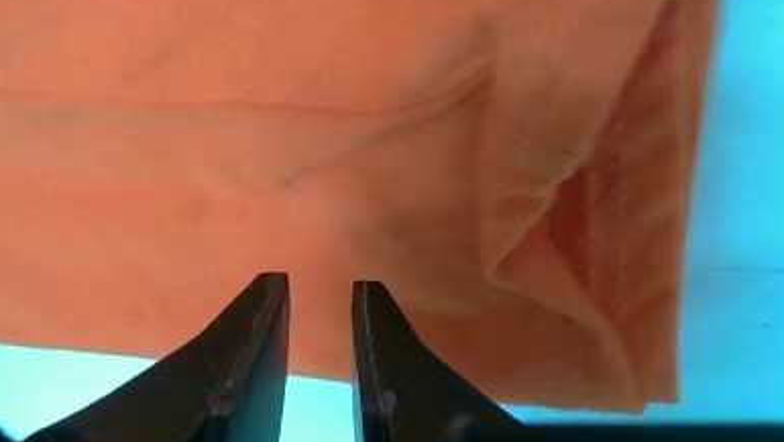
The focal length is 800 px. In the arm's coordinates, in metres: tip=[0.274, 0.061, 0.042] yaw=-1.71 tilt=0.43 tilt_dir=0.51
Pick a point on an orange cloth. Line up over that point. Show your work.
Orange cloth: pixel (108, 15)
Going straight down, the gripper lands at: (361, 213)
Error right in the picture ≈ -0.054 m
Error up in the picture ≈ 0.041 m
Picture right, in the arm's axes = (cos(yaw), sin(yaw)) = (cos(-1.71), sin(-1.71)) = (-0.139, -0.990)
Picture up, in the arm's axes = (-sin(yaw), cos(yaw)) = (0.990, -0.139)
Move = error right × picture right + error up × picture up = -0.054 × (-0.139, -0.990) + 0.041 × (0.990, -0.139) = (0.048, 0.048) m
Target = tip + move = (0.274, 0.061) + (0.048, 0.048) = (0.322, 0.109) m
Length of the move = √(0.048² + 0.048²) = 0.068 m
Lined up to begin with (within 0.02 m)? 0.068 ≥ 0.02, so no
